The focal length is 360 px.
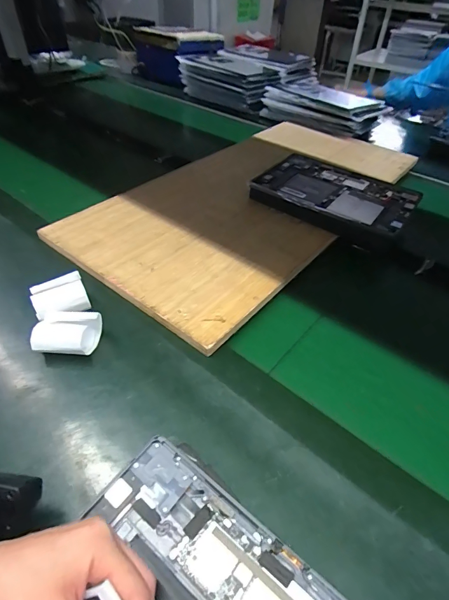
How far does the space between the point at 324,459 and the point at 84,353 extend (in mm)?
267

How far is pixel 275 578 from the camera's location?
0.820 feet

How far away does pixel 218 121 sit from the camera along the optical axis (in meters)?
1.067

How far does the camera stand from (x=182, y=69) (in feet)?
3.460

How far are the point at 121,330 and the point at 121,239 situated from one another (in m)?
0.171

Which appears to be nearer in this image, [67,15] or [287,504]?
[287,504]

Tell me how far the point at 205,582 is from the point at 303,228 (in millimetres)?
475

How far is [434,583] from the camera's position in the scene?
264 millimetres

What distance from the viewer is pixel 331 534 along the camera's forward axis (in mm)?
288

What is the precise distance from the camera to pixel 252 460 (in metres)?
0.327

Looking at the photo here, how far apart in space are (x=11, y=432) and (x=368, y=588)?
1.105 ft

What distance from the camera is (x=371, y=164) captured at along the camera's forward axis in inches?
29.81

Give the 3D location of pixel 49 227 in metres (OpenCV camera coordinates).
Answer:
(-0.270, -0.113, 0.552)

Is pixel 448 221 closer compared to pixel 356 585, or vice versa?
pixel 356 585

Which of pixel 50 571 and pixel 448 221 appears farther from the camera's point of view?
pixel 448 221

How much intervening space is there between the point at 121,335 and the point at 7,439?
0.492 ft

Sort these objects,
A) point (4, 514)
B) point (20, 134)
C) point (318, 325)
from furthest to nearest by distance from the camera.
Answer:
point (20, 134) → point (318, 325) → point (4, 514)

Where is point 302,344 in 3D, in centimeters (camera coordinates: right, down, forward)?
(9.5, 5.4, 43.3)

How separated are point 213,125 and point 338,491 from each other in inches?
41.16

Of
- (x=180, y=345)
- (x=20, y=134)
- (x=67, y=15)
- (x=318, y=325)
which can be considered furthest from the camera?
(x=67, y=15)

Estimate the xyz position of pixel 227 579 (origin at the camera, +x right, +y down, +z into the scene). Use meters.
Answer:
(0.002, 0.195, 0.249)

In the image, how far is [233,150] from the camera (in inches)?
30.38

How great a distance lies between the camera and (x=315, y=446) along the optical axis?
33.7 centimetres
